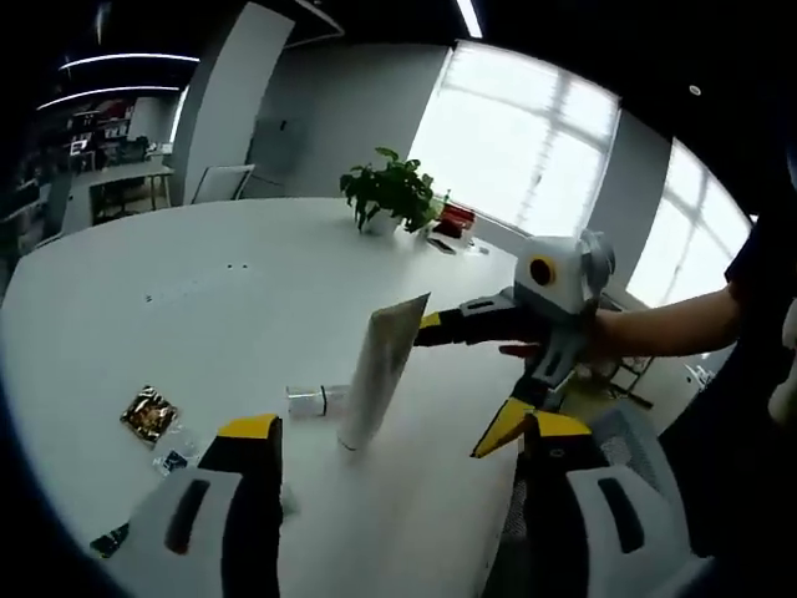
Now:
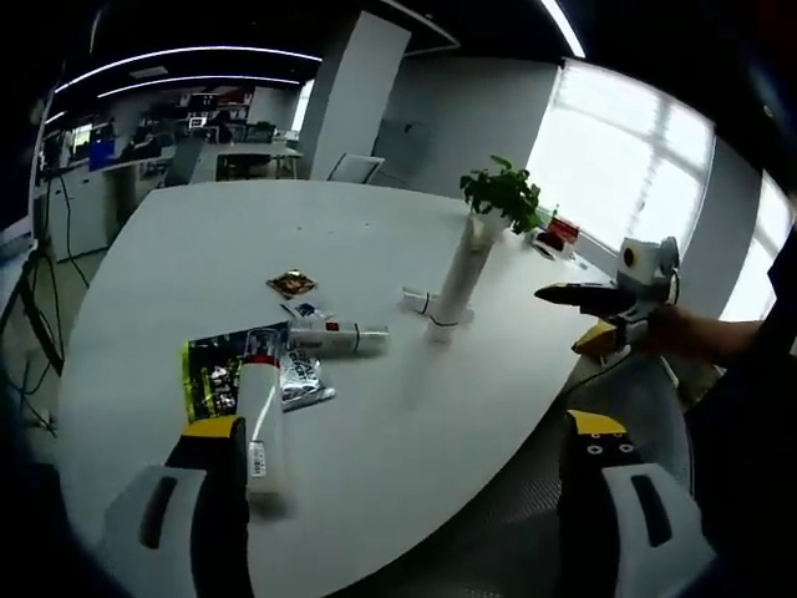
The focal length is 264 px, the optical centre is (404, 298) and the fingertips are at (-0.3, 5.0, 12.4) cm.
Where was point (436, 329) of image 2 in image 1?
[349, 452]
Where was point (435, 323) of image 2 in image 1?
[346, 447]
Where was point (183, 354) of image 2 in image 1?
out of view
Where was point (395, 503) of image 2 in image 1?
out of view
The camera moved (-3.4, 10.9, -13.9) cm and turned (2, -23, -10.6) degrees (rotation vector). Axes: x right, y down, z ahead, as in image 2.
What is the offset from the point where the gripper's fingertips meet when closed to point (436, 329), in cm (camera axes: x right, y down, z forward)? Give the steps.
Same point in image 1: (349, 452)
Lens distortion: too large to triangulate
Depth by eye: about 36.4 cm
Right of the camera = (x - centre x) * depth / focal length = (436 - 404) * 36.4 / 264 = 4.4 cm
Down from the camera = (y - centre y) * depth / focal length = (329 - 298) * 36.4 / 264 = 4.3 cm
Offset = (right, down, depth) - fingertips = (4.4, 4.3, 36.4) - (-0.3, 5.0, 12.4) = (4.7, -0.7, 24.0) cm
Between the fingers? no
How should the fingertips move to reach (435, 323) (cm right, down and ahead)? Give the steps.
Same point in image 1: (346, 447)
Lens distortion: too large to triangulate
Depth by eye: about 35.9 cm
Right of the camera = (x - centre x) * depth / focal length = (435 - 404) * 35.9 / 264 = 4.2 cm
Down from the camera = (y - centre y) * depth / focal length = (323 - 298) * 35.9 / 264 = 3.4 cm
Offset = (right, down, depth) - fingertips = (4.2, 3.4, 35.9) - (-0.3, 5.0, 12.4) = (4.5, -1.6, 23.5) cm
Between the fingers? no
